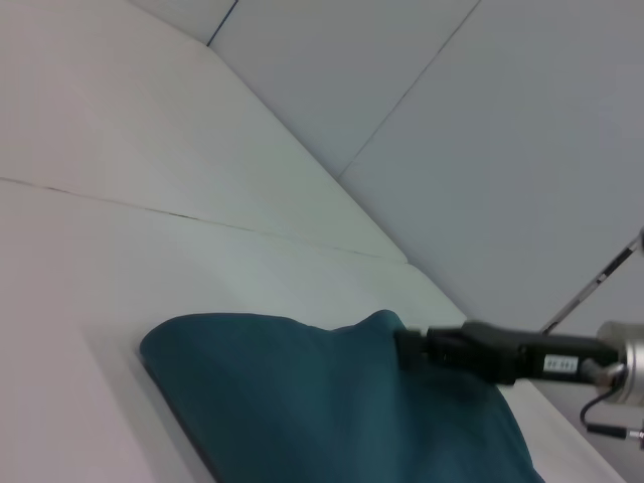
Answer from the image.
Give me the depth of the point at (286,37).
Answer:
1.074 m
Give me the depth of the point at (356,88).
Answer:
0.994 m
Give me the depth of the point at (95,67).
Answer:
0.643 m
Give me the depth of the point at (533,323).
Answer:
0.814 m
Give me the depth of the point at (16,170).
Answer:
0.388 m
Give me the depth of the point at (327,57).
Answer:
1.028 m
